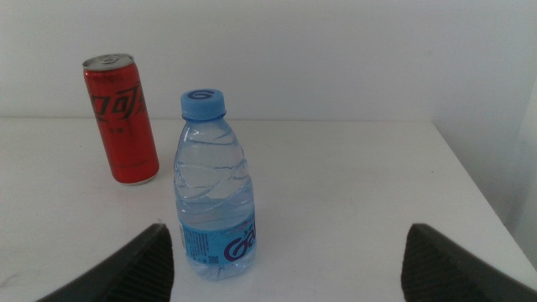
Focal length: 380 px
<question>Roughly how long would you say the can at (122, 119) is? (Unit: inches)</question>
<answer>6.1 in</answer>
